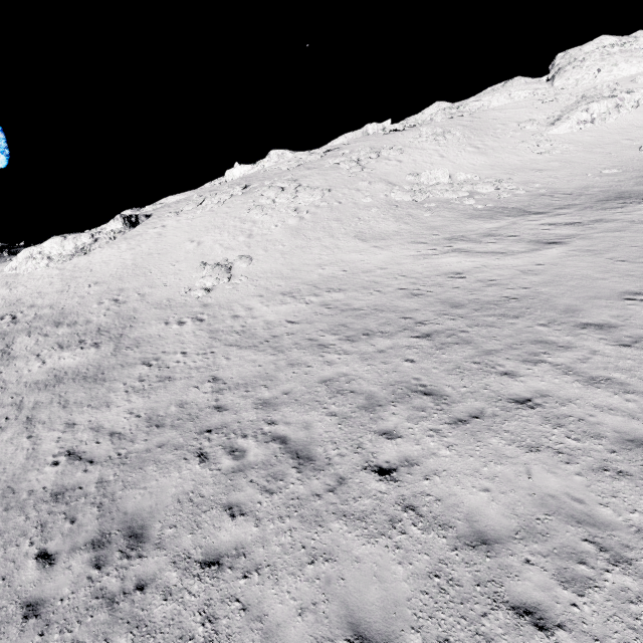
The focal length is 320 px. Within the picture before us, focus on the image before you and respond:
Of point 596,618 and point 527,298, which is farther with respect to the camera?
point 527,298

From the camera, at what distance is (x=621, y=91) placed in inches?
1417

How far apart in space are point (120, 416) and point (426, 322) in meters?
12.2

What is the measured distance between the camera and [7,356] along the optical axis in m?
18.2

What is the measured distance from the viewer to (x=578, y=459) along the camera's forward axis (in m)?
6.79

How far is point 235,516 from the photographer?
23.7 ft

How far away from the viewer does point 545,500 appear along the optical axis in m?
6.20

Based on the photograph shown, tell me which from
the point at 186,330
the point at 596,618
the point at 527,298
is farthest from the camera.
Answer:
the point at 186,330

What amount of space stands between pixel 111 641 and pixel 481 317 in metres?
13.2

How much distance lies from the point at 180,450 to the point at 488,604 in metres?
8.22

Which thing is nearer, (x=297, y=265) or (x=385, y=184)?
(x=297, y=265)

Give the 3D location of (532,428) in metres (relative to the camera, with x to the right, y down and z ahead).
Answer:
(5.05, 2.56, 7.68)

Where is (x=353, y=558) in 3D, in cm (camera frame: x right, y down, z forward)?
(59, 440, 598)

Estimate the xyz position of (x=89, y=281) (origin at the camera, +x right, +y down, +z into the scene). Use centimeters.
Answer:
(-1922, -329, 2669)

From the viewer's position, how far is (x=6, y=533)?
8195 millimetres

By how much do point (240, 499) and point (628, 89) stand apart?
54.9 meters

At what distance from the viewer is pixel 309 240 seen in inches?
966

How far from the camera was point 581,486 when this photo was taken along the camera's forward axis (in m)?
6.30

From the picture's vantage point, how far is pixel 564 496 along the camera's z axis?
6.20 meters

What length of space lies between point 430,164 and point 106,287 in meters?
32.1

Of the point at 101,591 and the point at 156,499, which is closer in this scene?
the point at 101,591

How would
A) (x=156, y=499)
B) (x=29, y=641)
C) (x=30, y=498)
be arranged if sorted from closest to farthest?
(x=29, y=641)
(x=156, y=499)
(x=30, y=498)

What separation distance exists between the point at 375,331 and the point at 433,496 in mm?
7310
